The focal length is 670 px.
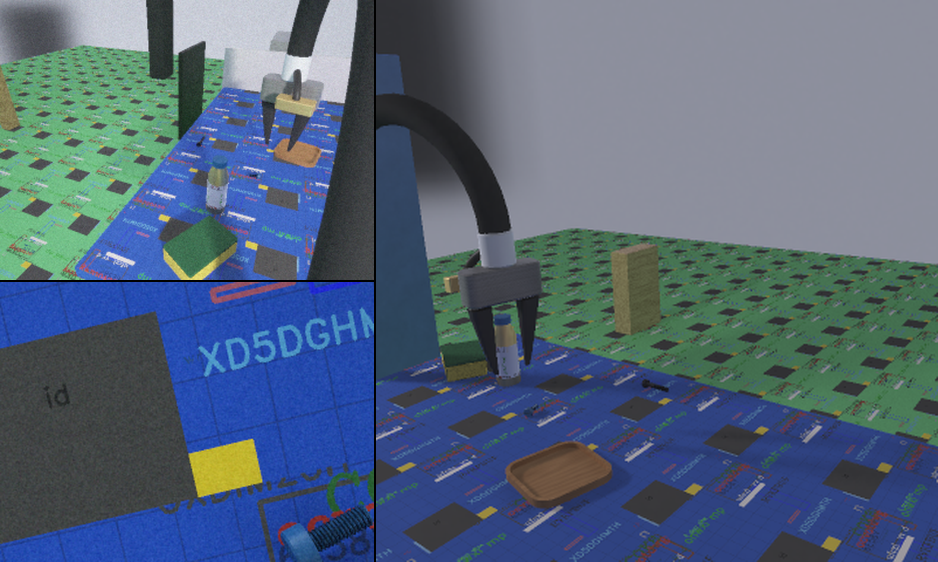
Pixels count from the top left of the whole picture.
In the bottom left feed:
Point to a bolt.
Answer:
(322, 538)

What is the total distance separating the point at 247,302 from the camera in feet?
0.71

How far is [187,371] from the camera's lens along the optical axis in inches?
8.52

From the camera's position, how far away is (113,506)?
0.706ft

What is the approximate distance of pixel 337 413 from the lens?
0.724 ft

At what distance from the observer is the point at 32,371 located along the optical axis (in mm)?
212
